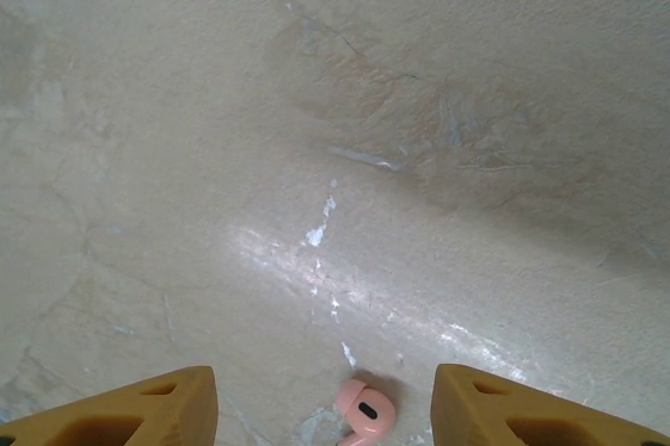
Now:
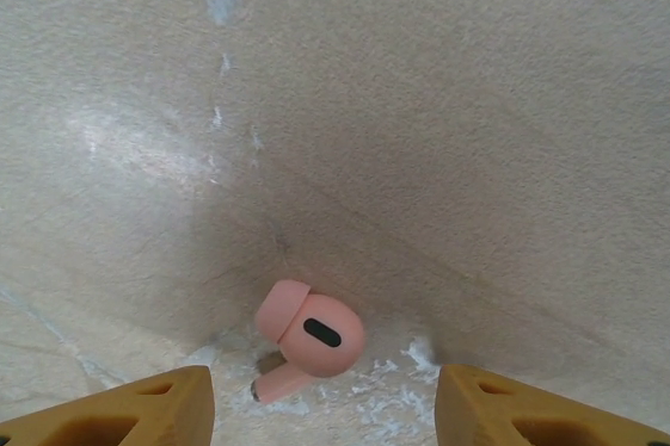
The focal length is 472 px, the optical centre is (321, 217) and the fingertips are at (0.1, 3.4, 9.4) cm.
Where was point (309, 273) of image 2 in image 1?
[367, 375]
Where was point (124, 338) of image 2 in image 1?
[268, 408]
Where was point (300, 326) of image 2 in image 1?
[356, 406]
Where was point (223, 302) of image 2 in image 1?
[320, 391]
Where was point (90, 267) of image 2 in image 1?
[250, 366]
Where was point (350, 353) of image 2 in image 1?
[385, 425]
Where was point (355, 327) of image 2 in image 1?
[389, 410]
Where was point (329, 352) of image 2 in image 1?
[372, 423]
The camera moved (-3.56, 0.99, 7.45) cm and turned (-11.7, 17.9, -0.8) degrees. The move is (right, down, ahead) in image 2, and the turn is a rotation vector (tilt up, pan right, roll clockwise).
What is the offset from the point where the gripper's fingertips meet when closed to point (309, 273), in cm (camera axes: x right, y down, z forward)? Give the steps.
Same point in image 1: (367, 375)
Lens distortion: small
Without the rotation = (367, 375) rotated by (11.7, -17.9, 0.8) degrees = (217, 274)
Disparity in x = 217 - 309 = -92 px
Pixels from centre = 217 - 321 = -104 px
Depth = (focal length · move right - pixels from centre · move ahead) / disparity = (472 · (-3.56) - (-104) · 7.45) / (-92) = (-1680.32 - (-774.8)) / (-92) = -905.52 / (-92) = 9.8 cm
Right of the camera = (x - centre x) · depth / focal length = (309 - 321) · 9.8 / 472 = -0.2 cm
Down from the camera = (y - centre y) · depth / focal length = (273 - 217) · 9.8 / 472 = 1.2 cm
Offset = (right, down, depth) - fingertips = (-0.2, 1.2, 9.8) - (0.1, 3.4, 9.4) = (-0.3, -2.2, 0.4) cm
Between the fingers? maybe
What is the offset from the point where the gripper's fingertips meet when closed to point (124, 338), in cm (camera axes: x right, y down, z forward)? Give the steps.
Same point in image 1: (268, 408)
Lens distortion: small, but the point shifts too little to triangulate reliably
Depth ≈ 10.9 cm
Right of the camera = (x - centre x) · depth / focal length = (124 - 321) · 10.9 / 472 = -4.5 cm
Down from the camera = (y - centre y) · depth / focal length = (338 - 217) · 10.9 / 472 = 2.8 cm
Offset = (right, down, depth) - fingertips = (-4.5, 2.8, 10.9) - (0.1, 3.4, 9.4) = (-4.6, -0.6, 1.5) cm
Between the fingers? no
